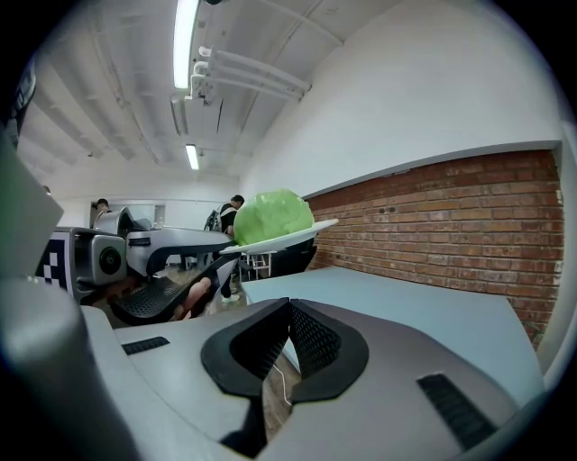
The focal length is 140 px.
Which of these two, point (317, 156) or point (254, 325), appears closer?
point (254, 325)

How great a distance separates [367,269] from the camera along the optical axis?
868mm

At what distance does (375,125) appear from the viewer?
638mm

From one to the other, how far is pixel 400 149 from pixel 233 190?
177.09 inches

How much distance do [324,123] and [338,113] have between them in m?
0.175

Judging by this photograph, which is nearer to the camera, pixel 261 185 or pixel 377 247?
pixel 377 247

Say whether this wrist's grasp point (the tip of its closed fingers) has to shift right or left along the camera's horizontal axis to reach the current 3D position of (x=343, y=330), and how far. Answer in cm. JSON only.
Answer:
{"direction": "right", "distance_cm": 3.5}

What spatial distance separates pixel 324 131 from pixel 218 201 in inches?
155.64

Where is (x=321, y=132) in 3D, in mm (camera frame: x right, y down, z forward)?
(284, -895, 1058)

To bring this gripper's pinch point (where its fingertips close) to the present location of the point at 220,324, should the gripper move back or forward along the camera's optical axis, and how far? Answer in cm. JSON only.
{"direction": "back", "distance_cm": 4.4}

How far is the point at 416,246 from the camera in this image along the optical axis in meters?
0.601

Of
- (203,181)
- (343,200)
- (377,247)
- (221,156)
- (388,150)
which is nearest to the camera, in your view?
(388,150)

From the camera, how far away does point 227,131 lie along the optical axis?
2230 millimetres

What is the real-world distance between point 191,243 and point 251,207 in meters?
0.067

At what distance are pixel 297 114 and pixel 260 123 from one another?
1134 millimetres

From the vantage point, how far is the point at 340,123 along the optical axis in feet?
2.860

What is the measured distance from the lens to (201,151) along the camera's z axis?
267.8cm

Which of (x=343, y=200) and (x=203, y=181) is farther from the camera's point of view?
(x=203, y=181)

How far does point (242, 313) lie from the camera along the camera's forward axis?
7.8 cm

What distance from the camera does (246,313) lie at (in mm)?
78

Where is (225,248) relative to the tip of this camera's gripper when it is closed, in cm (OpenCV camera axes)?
(-6.0, -3.6, 2.7)

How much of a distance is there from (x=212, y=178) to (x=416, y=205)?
4907mm

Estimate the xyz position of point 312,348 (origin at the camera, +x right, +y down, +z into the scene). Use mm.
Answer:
(15, 76, 72)

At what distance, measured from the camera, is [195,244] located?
0.366 feet

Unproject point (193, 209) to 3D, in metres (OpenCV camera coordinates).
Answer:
(-3.006, -0.687, 3.689)

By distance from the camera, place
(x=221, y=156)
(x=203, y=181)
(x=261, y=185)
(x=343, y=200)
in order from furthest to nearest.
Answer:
(x=203, y=181) > (x=221, y=156) > (x=261, y=185) > (x=343, y=200)

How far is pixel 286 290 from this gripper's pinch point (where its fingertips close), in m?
0.610
